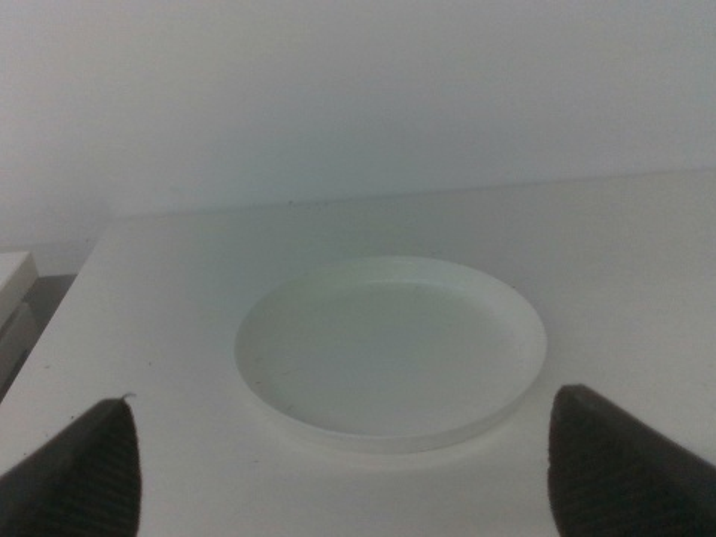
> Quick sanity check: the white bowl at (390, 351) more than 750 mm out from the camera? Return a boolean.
False
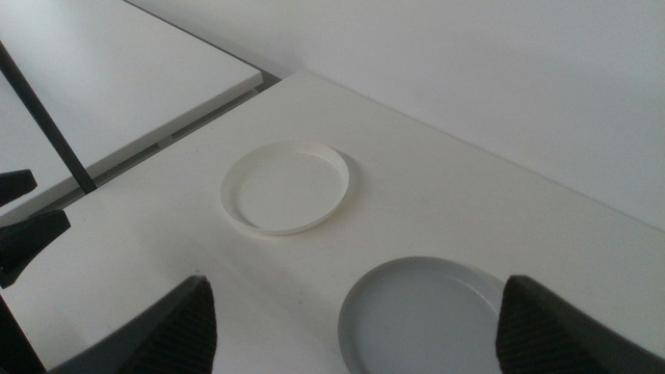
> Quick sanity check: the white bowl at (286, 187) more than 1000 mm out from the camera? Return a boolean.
False
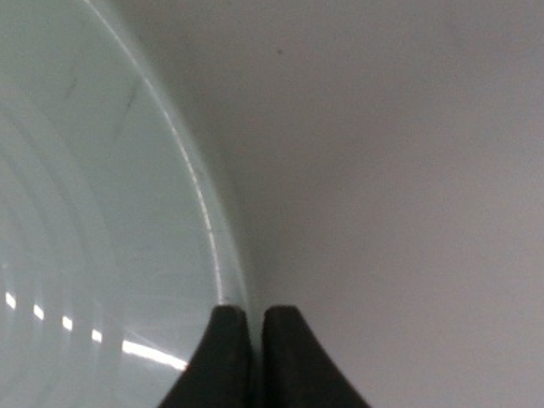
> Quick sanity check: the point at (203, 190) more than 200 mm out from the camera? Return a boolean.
False
